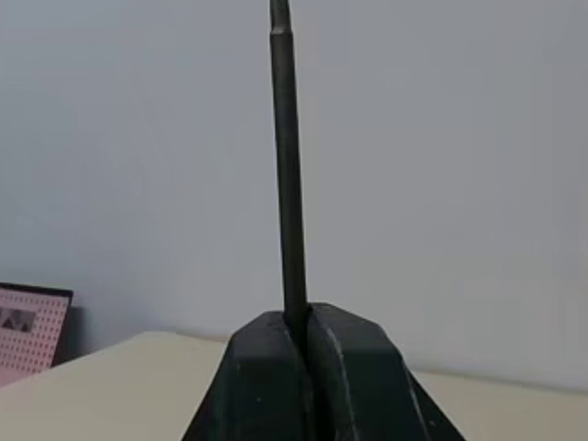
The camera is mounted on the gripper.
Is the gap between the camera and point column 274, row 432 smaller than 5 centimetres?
No.
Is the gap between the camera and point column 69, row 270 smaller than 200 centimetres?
Yes.
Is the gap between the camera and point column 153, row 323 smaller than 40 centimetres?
No.
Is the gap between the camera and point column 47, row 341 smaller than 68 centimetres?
No.
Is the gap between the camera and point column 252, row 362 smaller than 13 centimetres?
Yes.
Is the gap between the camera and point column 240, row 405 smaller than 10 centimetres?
Yes.
